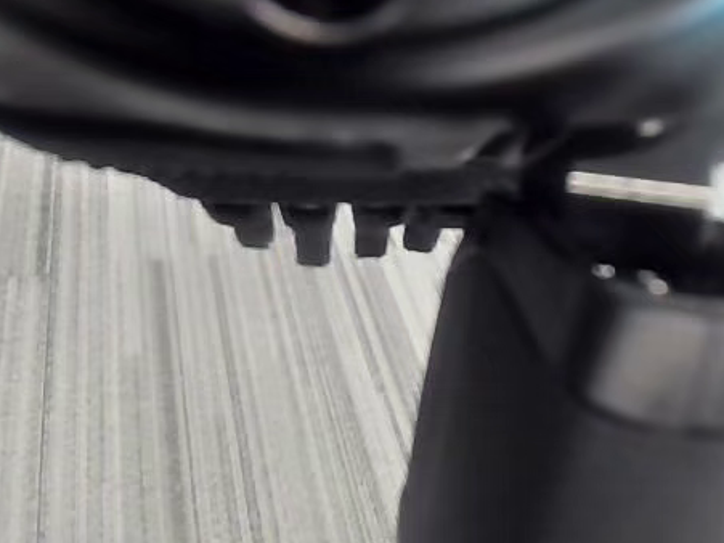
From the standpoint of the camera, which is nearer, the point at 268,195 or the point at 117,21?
the point at 117,21

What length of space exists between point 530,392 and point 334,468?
510 millimetres

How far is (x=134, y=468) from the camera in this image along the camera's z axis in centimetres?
45.8

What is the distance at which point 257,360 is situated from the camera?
1.818 ft

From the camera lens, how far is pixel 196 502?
458 millimetres

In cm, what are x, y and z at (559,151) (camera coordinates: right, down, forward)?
(2.1, -1.3, 5.2)

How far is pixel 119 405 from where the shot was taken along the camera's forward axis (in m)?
0.485

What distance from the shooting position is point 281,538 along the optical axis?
463 millimetres

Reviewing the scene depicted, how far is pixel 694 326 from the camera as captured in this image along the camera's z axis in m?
0.040

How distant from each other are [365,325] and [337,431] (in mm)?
144

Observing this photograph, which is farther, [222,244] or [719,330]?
[222,244]

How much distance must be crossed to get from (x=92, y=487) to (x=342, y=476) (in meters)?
0.241

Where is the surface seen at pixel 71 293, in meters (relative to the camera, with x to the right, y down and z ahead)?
(-0.330, 0.026, 0.536)

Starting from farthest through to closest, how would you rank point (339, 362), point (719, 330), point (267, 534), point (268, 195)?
point (339, 362)
point (267, 534)
point (268, 195)
point (719, 330)

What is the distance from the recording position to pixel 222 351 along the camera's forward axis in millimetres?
549

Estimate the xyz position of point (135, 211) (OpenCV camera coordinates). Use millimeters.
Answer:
(-298, -78, 622)

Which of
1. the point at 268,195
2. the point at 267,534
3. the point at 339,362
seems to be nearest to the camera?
the point at 268,195

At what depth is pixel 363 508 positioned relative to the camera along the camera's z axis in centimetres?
50.1

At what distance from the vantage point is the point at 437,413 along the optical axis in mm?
61

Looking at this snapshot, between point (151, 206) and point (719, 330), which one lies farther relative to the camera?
point (151, 206)

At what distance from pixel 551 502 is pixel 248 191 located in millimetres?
50

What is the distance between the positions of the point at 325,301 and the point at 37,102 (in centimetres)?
58.5

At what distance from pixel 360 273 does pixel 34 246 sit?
0.401 m
